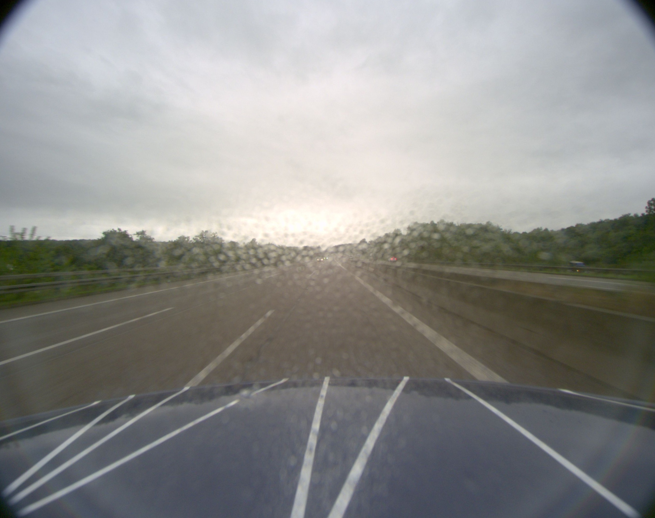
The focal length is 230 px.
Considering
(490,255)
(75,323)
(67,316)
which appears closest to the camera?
(75,323)

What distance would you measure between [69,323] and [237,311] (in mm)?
4602

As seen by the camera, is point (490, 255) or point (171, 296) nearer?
point (171, 296)

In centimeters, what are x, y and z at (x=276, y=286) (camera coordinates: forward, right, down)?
(1388, -304, 163)

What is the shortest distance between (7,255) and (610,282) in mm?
42956

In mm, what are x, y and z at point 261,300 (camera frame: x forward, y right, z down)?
(9551, -2722, 1690)

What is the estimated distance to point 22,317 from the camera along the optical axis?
766 cm

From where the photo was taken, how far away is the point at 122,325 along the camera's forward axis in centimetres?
638

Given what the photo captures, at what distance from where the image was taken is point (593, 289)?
456 inches

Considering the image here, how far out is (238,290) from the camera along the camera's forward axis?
12.7 metres

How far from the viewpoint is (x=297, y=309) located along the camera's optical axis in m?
7.60

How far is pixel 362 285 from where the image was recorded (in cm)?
1260

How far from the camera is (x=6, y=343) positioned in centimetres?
520

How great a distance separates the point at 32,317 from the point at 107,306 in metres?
1.83

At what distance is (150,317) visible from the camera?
725cm

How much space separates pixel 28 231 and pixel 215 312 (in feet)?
74.0

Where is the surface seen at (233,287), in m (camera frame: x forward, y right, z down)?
(14.03, -5.67, 1.73)

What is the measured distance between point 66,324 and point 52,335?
1.36 meters

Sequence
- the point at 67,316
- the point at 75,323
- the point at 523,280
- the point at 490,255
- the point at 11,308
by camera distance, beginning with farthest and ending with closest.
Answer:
1. the point at 490,255
2. the point at 523,280
3. the point at 11,308
4. the point at 67,316
5. the point at 75,323

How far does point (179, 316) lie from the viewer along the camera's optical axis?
730cm

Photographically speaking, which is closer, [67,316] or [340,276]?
[67,316]

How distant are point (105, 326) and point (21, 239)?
22312 millimetres

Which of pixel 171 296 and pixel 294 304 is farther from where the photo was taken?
pixel 171 296
